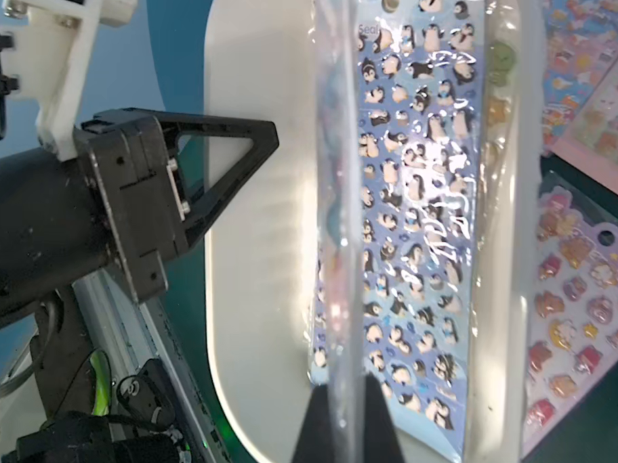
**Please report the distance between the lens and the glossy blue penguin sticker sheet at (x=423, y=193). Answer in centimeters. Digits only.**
20.1

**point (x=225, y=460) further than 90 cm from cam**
nope

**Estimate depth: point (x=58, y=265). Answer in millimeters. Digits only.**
189

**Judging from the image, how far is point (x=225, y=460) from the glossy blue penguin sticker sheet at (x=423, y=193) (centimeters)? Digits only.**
35.7

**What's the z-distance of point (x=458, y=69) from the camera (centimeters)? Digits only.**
17.6

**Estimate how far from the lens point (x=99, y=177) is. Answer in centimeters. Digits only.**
17.3

